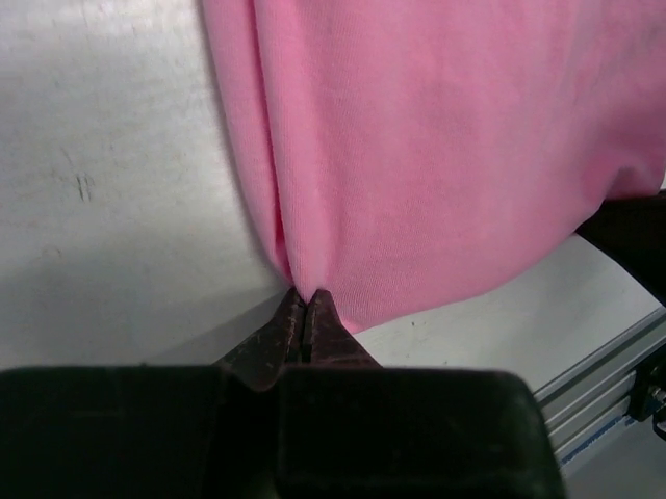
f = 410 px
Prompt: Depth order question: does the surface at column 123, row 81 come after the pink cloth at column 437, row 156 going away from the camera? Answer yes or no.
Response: no

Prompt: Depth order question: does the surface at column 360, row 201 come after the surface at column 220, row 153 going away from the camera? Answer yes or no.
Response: yes

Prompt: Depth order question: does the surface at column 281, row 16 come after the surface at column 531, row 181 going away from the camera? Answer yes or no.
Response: no

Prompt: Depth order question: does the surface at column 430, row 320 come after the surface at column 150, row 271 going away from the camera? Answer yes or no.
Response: yes

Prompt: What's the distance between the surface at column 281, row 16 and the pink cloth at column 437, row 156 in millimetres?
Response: 71

